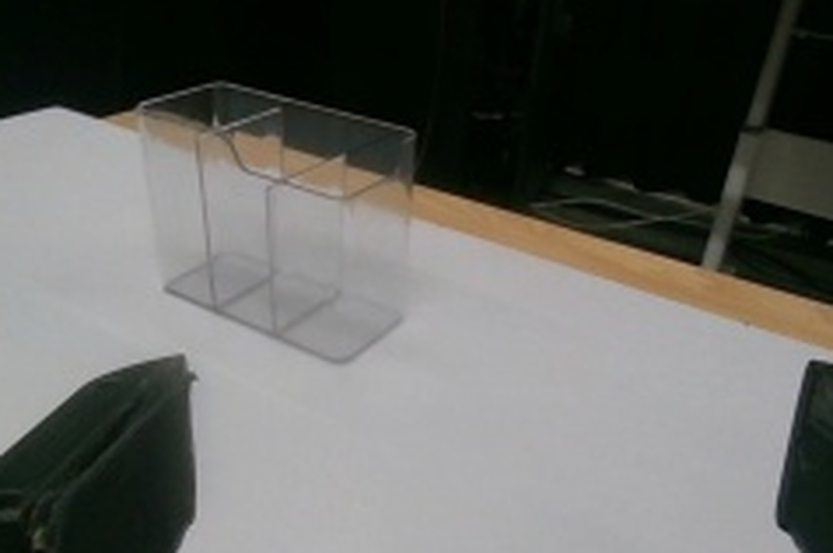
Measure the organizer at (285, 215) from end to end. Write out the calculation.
Real size ≈ 13.2 cm
Edges: (156, 214), (407, 229)
Size in the image = √((407 − 156)² + (229 − 214)²) = 251 px
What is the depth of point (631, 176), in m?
2.260
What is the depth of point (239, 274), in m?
0.377
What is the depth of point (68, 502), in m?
0.066
